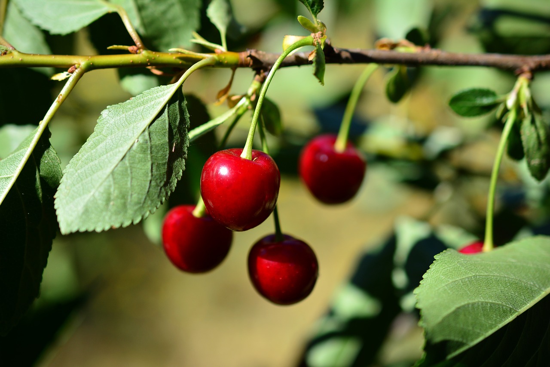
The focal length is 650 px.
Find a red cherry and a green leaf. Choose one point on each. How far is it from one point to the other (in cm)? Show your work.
Red cherry: pixel (240, 188), depth ≈ 15.4 cm
Green leaf: pixel (126, 163), depth ≈ 14.9 cm
Difference across the image ≈ 2.6 cm
Depth difference = 15.4 - 14.9 = 0.5 cm
Distance = √(difference across the image² + depth difference²) = √(2.6² + 0.5²) = 2.6 cm
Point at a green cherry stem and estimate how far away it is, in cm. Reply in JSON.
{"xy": [495, 178], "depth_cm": 19.7}
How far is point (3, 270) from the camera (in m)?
0.17
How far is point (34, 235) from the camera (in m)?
0.17
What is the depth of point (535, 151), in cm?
18.6
